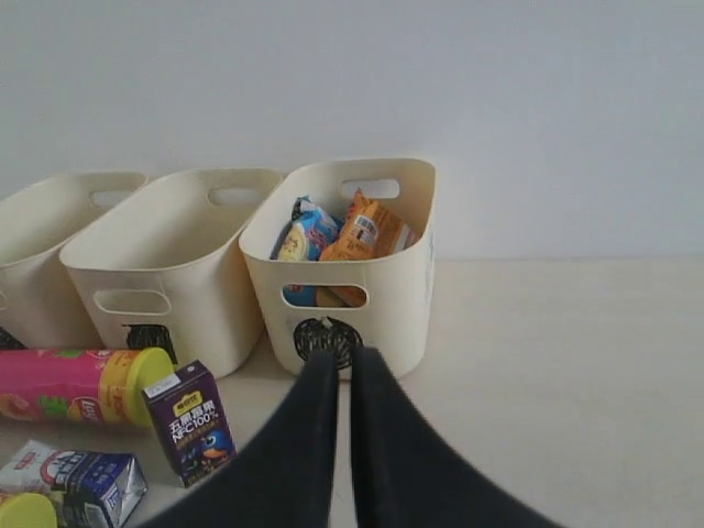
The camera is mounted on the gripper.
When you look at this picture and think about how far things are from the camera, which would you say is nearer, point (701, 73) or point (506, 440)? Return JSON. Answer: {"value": "point (506, 440)"}
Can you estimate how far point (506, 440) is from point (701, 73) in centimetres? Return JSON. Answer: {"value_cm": 41.3}
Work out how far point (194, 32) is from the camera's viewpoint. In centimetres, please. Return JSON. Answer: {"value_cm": 62.4}
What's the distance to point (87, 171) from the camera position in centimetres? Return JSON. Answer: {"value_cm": 74.8}
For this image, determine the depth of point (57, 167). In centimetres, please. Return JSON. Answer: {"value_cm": 75.5}
